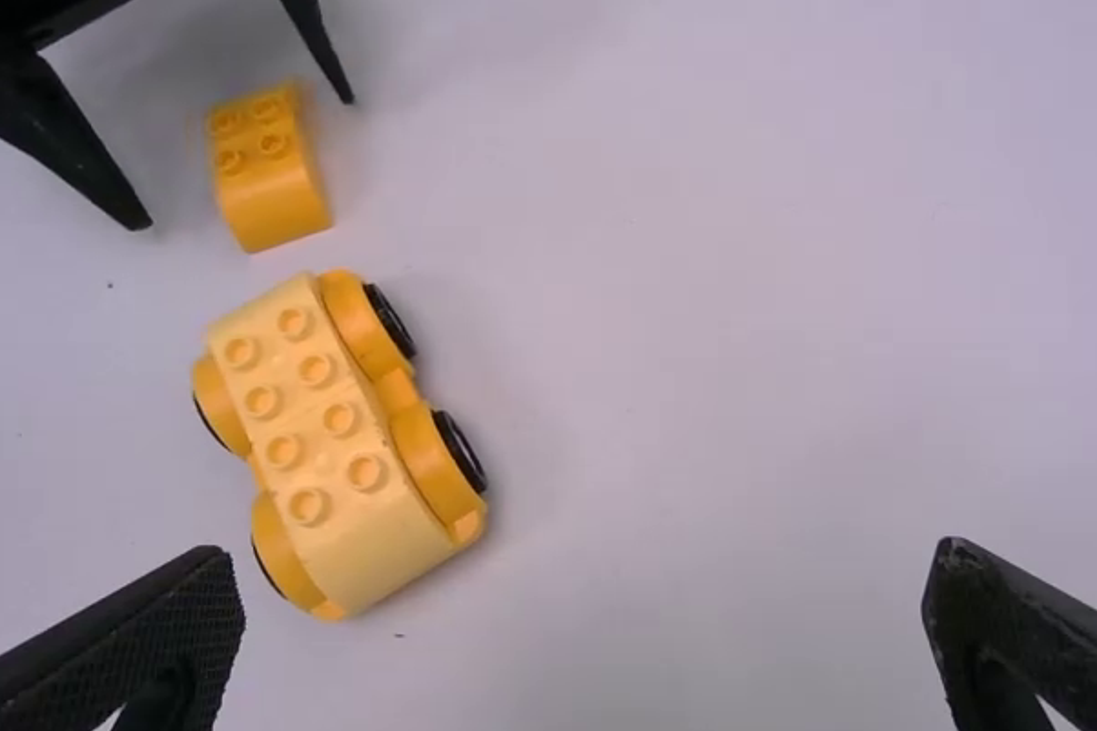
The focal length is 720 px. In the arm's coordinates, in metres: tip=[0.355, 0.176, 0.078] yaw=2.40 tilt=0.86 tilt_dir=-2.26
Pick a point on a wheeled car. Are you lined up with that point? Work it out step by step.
Wheeled car: at (327, 443)
Spot straight below the gripper: (609, 606)
Error right in the image ≈ -0.071 m
Error up in the image ≈ 0.038 m
Image right, in the arm's axes = (cos(yaw), sin(yaw)) = (cos(2.40), sin(2.40)) = (-0.737, 0.675)
Image up, in the arm's axes = (-sin(yaw), cos(yaw)) = (-0.675, -0.737)
Move = error right * image right + error up * image up = -0.071 * (-0.737, 0.675) + 0.038 * (-0.675, -0.737) = (0.027, -0.076) m
Target = tip + move = (0.355, 0.176) + (0.027, -0.076) = (0.382, 0.100) m
Distance to move = sqrt(0.027^2 + (-0.076)^2) = 0.081 m
Lined up (within 0.02 m)? 0.081 >= 0.02, so no
